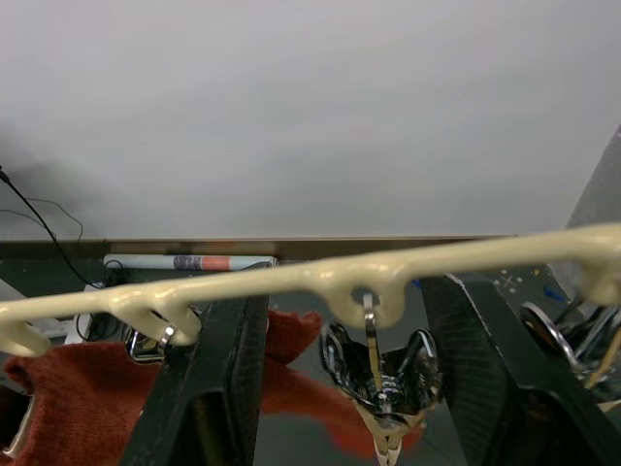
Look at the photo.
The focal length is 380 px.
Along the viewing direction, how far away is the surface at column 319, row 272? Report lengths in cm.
Looks like 6.2 cm.
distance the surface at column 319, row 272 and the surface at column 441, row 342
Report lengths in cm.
About 3.9 cm.
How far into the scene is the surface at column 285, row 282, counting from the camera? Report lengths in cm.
I'd say 6.2 cm.
